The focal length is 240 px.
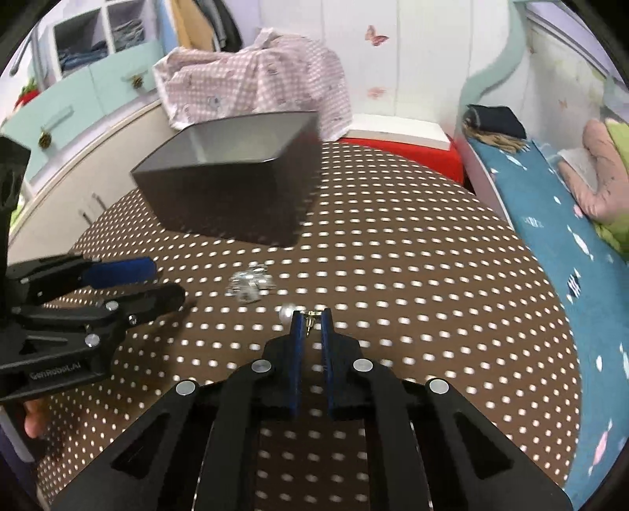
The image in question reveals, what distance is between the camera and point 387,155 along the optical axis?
0.794ft

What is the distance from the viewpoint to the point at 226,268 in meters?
0.17

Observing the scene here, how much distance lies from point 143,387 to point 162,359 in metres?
0.03

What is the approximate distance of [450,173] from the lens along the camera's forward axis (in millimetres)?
1022

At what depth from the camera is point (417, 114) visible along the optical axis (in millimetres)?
1131

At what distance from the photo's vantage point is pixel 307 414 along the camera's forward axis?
102 millimetres

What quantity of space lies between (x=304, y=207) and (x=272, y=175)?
55 mm

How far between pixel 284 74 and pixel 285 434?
2.882 ft

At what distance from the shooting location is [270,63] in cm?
54.8

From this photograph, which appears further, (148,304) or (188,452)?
(148,304)

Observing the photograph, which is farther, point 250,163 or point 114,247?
point 114,247

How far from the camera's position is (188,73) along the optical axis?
0.57 m

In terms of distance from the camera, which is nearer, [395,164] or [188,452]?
[188,452]

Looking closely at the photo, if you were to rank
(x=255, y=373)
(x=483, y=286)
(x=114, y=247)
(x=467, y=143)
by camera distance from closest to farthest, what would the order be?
(x=255, y=373)
(x=483, y=286)
(x=114, y=247)
(x=467, y=143)

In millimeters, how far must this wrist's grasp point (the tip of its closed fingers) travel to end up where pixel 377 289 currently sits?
46

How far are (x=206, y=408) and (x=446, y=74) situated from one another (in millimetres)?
1548

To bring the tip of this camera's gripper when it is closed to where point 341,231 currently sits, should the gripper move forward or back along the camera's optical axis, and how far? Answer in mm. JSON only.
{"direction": "forward", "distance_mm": 48}

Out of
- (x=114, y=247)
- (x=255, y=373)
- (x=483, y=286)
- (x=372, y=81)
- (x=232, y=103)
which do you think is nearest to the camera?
(x=255, y=373)

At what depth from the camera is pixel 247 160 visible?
12.2cm

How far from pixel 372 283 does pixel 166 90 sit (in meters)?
1.00

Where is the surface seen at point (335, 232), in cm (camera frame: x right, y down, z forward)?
(1.8, -2.2, 17.6)

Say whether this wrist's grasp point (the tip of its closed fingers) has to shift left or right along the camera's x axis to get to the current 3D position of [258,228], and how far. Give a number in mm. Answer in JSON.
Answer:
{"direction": "left", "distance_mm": 36}

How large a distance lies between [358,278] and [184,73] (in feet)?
3.10

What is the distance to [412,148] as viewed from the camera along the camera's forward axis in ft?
3.27

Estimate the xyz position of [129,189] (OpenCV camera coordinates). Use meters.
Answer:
(-0.628, -0.254, 0.646)

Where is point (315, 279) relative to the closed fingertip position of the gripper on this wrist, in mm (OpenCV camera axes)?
(2, -26, 23)

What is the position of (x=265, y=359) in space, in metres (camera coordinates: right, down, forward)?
(-0.017, 0.037, 0.086)
